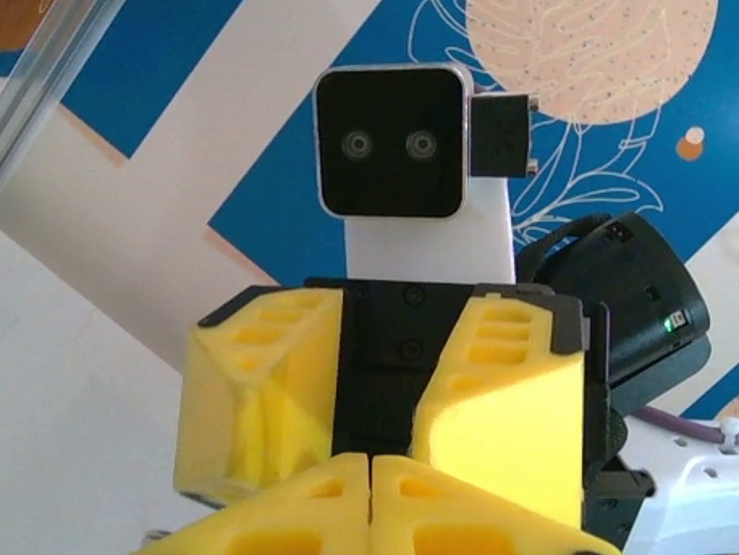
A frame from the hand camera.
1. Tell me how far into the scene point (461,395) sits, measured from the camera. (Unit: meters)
0.102 m.
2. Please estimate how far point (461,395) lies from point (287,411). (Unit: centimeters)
3.5 cm.
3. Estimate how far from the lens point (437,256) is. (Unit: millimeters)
189 mm.
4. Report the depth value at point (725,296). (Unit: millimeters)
677 mm.
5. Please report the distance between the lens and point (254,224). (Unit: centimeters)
70.3 cm.
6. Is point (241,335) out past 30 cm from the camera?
No.
